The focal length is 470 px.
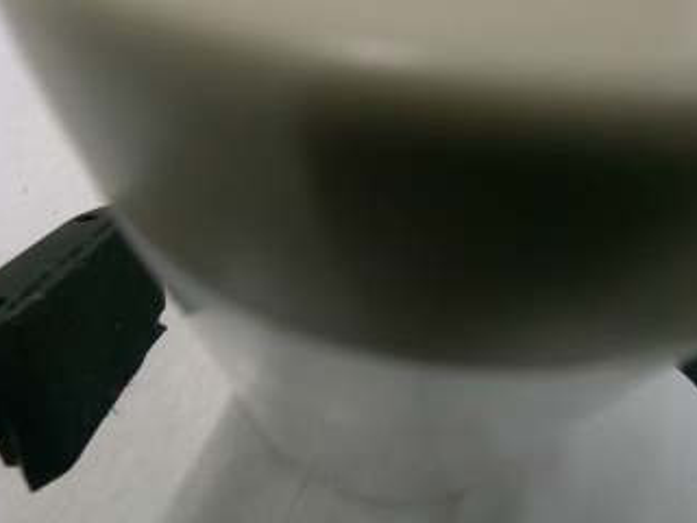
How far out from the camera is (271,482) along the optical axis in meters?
0.111

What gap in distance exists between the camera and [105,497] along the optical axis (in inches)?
4.32

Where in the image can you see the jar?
(430,219)

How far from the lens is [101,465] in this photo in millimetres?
113

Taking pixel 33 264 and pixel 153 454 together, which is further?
pixel 153 454

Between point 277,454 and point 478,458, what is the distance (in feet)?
0.160

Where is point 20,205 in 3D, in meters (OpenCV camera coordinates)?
(-0.107, -0.018, 0.157)

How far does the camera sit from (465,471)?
9.1 cm

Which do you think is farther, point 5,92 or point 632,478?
point 5,92

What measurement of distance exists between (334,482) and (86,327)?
6.2 centimetres

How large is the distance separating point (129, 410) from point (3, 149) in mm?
115

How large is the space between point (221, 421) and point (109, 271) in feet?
0.203

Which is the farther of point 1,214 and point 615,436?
point 1,214

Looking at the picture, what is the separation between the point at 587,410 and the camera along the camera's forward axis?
101 mm

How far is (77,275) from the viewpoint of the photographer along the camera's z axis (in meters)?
0.065

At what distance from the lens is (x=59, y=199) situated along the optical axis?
0.520 ft

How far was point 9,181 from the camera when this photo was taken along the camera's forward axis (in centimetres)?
16.3

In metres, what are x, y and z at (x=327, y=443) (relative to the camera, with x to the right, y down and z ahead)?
(-0.004, 0.035, 0.092)
